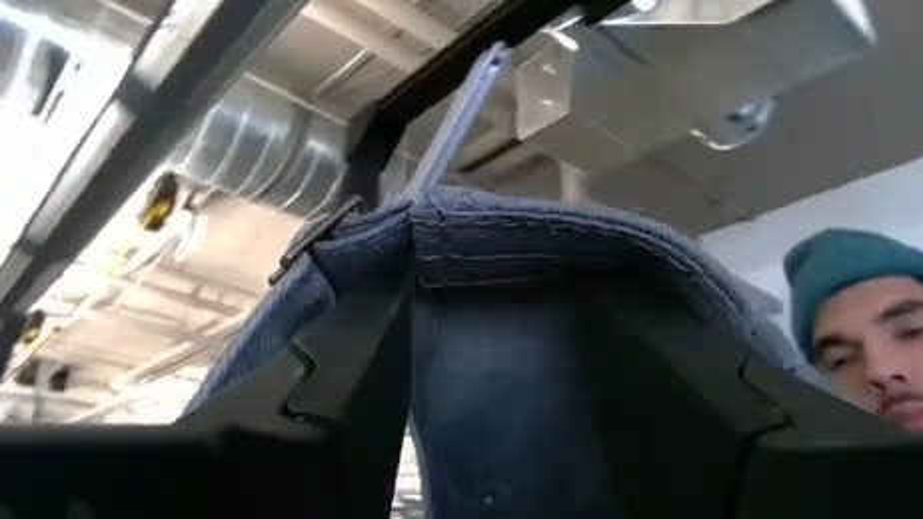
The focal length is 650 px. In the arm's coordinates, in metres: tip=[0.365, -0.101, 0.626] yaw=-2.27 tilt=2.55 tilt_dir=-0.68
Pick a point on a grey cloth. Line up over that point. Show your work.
Grey cloth: at (490, 246)
Where the gripper would land: (514, 362)
Error right in the image ≈ -0.004 m
Error up in the image ≈ -0.018 m (as if seen from straight overhead; perspective puts the point's pixel above the landing spot)
Image right, in the arm's axes = (cos(yaw), sin(yaw)) = (cos(-2.27), sin(-2.27)) = (-0.644, -0.765)
Image up, in the arm's axes = (-sin(yaw), cos(yaw)) = (0.765, -0.644)
Move = error right * image right + error up * image up = -0.004 * (-0.644, -0.765) + (-0.018) * (0.765, -0.644) = (-0.011, 0.015) m
Goal = tip + move = (0.365, -0.101) + (-0.011, 0.015) = (0.354, -0.086) m
Distance to move = sqrt((-0.011)^2 + 0.015^2) = 0.019 m
Lined up to begin with (within 0.02 m)? 0.019 < 0.02, so yes
